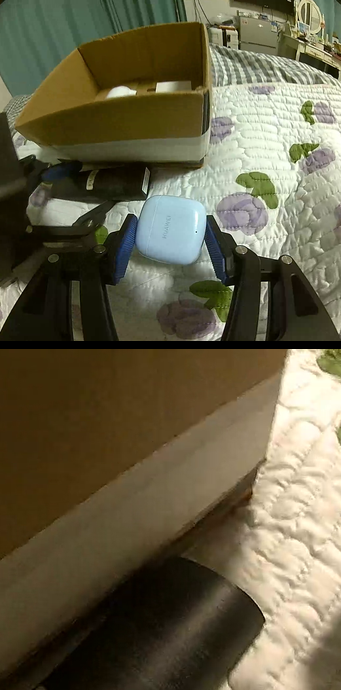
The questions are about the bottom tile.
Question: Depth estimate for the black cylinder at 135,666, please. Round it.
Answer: About 10 centimeters

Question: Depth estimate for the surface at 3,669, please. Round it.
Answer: About 10 centimeters

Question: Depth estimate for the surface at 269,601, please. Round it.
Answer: About 13 centimeters

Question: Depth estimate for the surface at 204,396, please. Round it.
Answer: About 9 centimeters

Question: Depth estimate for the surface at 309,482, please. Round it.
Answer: About 16 centimeters

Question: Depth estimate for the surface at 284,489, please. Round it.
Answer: About 16 centimeters

